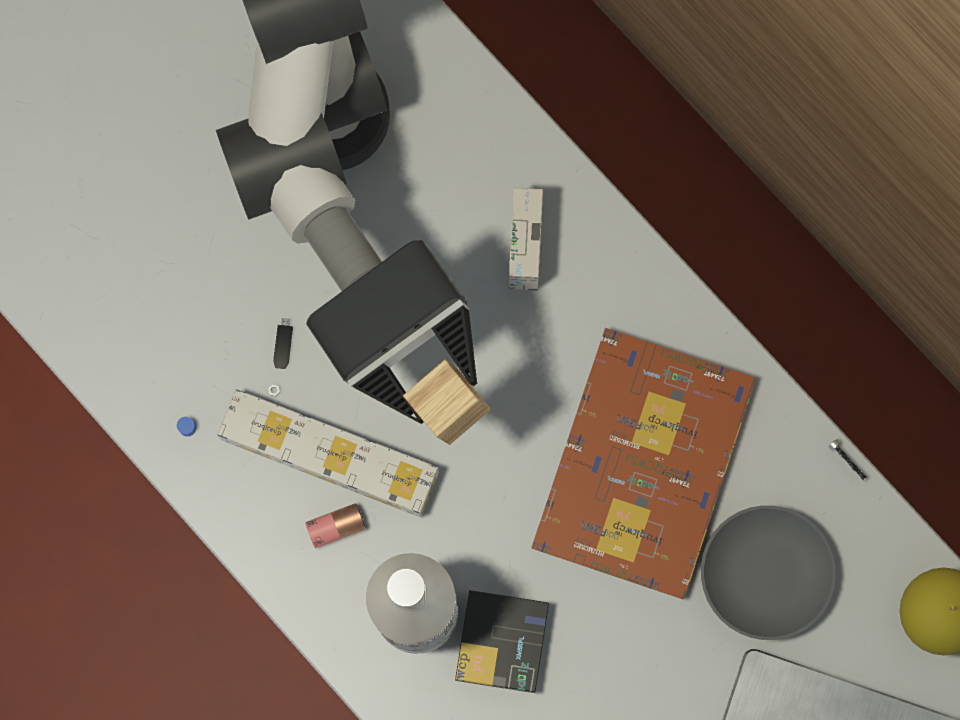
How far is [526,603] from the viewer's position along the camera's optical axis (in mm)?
2430

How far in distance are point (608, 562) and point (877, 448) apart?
30.73 inches

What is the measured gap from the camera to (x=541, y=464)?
2.48 metres

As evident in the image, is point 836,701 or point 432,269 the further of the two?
point 836,701

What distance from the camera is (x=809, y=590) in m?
2.45

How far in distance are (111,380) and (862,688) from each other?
74.7 cm

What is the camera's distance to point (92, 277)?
250.9 centimetres

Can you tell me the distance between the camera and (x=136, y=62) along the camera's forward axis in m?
2.54

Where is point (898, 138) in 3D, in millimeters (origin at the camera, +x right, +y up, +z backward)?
(410, 217, -2623)

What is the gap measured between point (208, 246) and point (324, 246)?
0.27 m

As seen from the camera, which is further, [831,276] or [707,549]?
[831,276]

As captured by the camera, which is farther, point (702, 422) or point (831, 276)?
point (831, 276)

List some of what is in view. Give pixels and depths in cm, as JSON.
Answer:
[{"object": "box", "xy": [328, 453], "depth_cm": 244.1}, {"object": "battery", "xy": [335, 525], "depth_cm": 244.4}]

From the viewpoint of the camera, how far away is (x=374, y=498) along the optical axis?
2460 mm

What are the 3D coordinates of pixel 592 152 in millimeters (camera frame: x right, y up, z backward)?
(134, 248, -3197)

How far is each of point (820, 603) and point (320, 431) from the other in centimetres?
48.2

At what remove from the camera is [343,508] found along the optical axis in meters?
2.45

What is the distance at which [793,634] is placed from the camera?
7.970 ft
